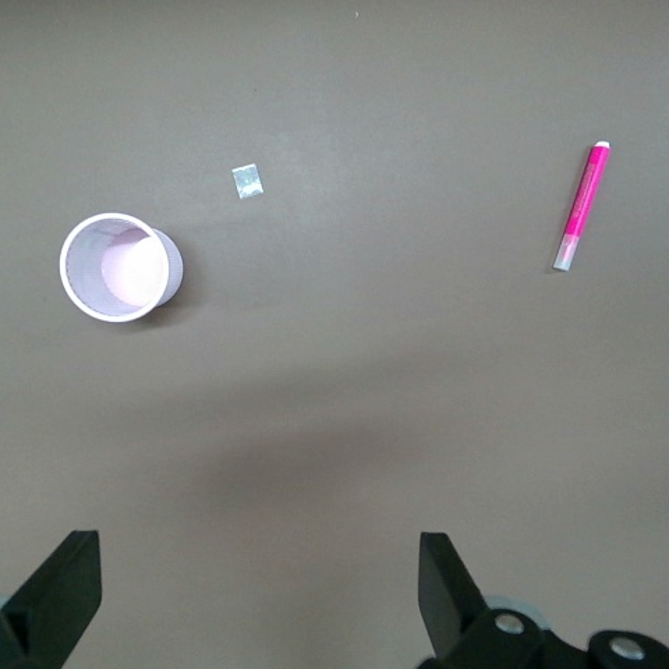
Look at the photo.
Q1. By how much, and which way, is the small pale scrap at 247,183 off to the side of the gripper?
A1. 1.5 in left

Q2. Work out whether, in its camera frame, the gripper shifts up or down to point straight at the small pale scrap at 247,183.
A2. Up

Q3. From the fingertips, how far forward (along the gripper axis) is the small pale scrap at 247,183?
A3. 15.2 in

